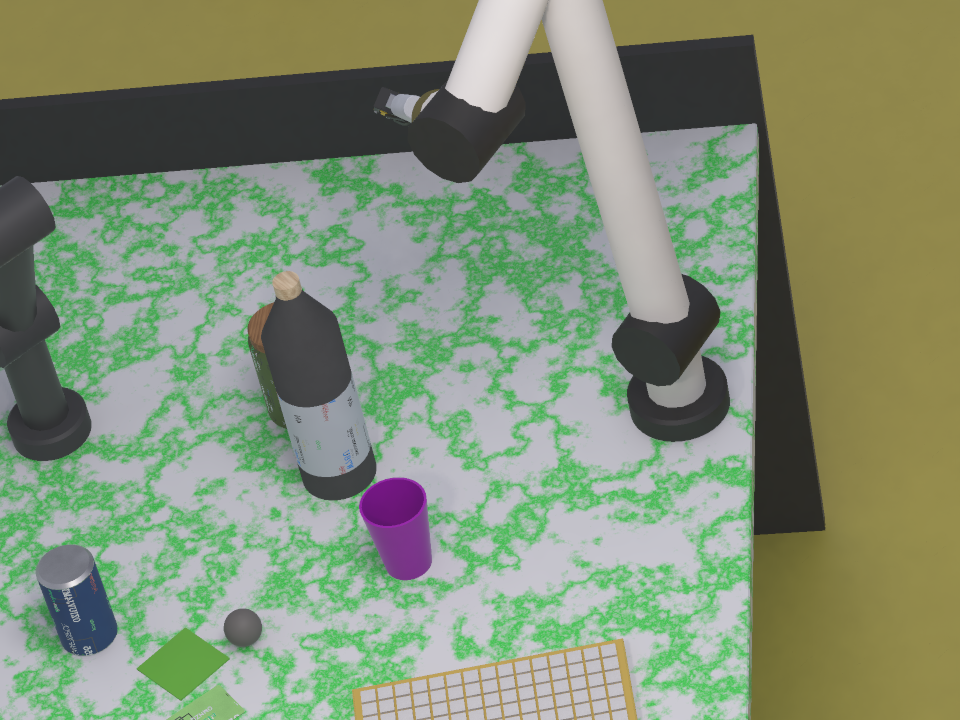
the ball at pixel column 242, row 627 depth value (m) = 4.1
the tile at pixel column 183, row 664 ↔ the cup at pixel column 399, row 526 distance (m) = 0.3
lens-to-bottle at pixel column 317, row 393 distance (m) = 4.1
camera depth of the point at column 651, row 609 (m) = 4.0
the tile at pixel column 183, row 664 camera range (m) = 4.1
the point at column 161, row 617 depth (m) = 4.2
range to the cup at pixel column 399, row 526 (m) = 4.1
